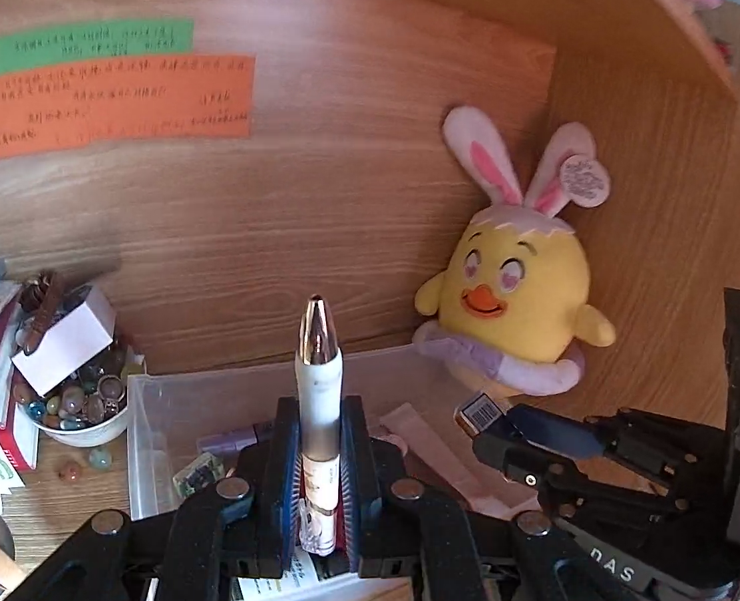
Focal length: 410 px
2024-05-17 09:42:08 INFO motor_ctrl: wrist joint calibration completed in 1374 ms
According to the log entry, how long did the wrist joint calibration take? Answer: The wrist joint calibration took 1374 ms.
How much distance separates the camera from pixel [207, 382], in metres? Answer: Approximately 0.252 meters.
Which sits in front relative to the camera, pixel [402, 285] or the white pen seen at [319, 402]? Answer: The white pen seen at [319, 402].
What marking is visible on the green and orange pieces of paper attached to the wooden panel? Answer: They bear lines of dark handwriting.
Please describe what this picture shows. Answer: A black gripper holds a white pen with a shiny metallic tip above a translucent plastic bin on a wooden shelf, with a yellow plush toy wearing bunny ears, a container of beads, and handwritten paper notes nearby.
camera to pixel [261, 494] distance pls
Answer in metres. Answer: Approximately 0.077 meters.
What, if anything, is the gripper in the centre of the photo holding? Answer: A white pen
